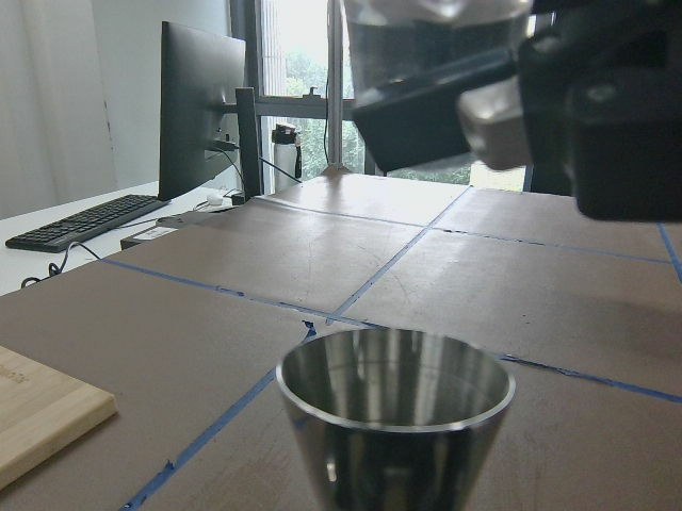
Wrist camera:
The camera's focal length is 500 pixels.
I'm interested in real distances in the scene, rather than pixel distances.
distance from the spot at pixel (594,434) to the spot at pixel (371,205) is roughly 730 mm
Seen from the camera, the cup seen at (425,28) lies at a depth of 109 mm.
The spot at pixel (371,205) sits 1072 mm from the camera.
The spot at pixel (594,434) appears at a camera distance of 404 mm.
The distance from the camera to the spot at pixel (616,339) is 551 mm.
